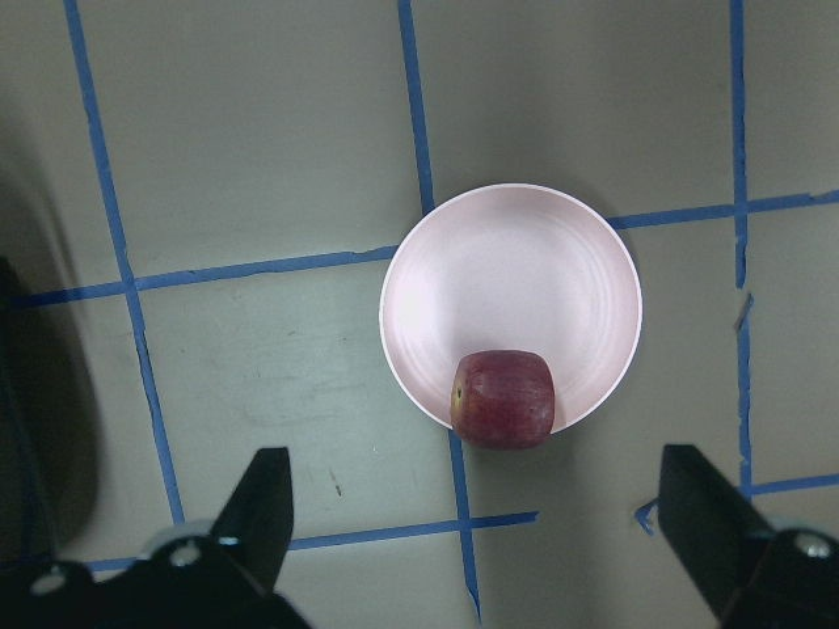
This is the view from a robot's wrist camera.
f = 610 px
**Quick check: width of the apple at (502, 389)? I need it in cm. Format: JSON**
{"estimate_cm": 7.2}

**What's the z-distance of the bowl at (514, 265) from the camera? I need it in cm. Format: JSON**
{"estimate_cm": 47.3}

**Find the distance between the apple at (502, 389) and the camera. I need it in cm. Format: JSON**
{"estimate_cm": 41.7}

